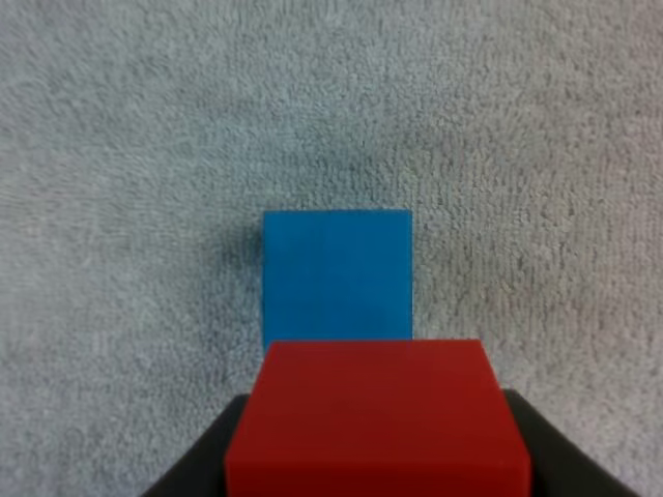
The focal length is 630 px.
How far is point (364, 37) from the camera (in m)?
0.207
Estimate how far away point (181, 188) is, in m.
0.207
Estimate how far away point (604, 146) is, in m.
0.210
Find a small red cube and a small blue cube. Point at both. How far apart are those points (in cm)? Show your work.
Small red cube: pixel (379, 415), depth ≈ 9.2 cm
Small blue cube: pixel (337, 274), depth ≈ 17.0 cm
Offset in the image plane ≈ 2.0 cm
Depth offset = 17.0 − 9.2 = 7.8 cm
Straight-line distance = √(offset in the image plane² + depth offset²) = √(2.0² + 7.8²) = 8.1 cm
